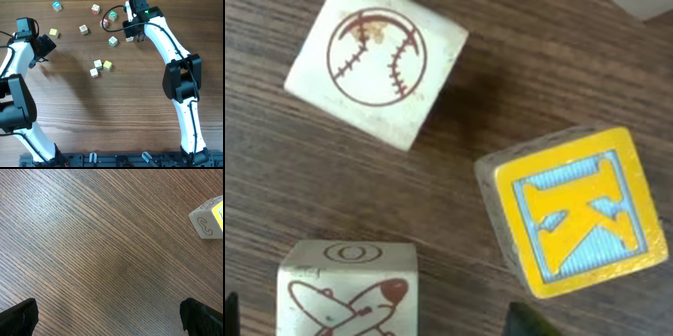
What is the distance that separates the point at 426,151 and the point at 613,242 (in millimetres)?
51

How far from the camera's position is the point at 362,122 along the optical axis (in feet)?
0.37

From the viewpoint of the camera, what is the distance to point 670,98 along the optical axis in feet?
0.49

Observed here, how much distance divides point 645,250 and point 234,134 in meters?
0.10

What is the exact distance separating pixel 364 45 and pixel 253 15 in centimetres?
4.6

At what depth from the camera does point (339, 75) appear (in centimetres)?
11.2

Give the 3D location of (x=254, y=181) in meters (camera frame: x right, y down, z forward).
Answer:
(-0.052, 0.004, 0.142)

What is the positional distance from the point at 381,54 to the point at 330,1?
1.6 cm

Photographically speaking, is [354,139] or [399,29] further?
[354,139]

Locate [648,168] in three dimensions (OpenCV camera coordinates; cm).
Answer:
(5.1, 0.0, 15.2)

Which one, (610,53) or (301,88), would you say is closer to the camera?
(301,88)

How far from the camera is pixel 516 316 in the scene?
0.09 m

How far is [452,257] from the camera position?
0.15m

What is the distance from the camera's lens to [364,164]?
145 mm

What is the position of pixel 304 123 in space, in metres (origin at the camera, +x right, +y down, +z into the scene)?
(-0.038, -0.012, 0.142)

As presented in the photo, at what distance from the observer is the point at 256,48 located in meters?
0.14

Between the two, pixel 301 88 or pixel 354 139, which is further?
pixel 354 139

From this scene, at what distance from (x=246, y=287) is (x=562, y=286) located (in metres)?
0.08

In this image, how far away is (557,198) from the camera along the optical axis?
11.8cm

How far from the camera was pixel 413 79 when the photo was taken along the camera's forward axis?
0.11 m
